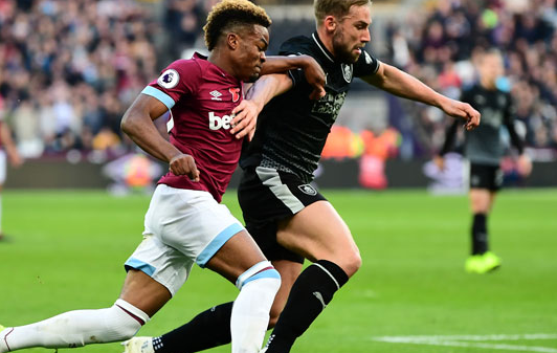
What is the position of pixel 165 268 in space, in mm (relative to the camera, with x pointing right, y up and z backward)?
(-556, -455, -12542)

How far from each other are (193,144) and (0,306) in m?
10.1

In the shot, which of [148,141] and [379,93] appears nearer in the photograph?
[148,141]

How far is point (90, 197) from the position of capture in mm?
61639

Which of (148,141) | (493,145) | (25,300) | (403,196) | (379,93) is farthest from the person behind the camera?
(379,93)

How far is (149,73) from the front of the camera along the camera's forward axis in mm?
71890

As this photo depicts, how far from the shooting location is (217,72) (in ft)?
41.2

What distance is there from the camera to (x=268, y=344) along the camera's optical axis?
1324cm

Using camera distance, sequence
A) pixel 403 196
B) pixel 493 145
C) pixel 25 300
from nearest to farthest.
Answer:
pixel 25 300
pixel 493 145
pixel 403 196

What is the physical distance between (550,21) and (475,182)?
166ft

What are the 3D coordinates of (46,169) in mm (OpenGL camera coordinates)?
(-5941, 188, -65110)

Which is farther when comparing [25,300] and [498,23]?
[498,23]

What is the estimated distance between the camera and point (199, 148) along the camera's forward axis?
12.5 m

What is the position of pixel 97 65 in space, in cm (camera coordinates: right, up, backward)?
(-507, 312, -7139)

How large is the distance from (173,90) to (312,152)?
8.46ft

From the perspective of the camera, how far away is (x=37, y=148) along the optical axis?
220 feet

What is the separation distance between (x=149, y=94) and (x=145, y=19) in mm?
65477

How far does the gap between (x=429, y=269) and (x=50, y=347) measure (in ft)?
57.6

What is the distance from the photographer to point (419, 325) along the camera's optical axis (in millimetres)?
20510

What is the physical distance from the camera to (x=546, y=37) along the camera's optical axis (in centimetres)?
7894

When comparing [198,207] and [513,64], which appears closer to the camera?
[198,207]

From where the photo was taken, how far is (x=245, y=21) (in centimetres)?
1262

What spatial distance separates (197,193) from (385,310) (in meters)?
10.3
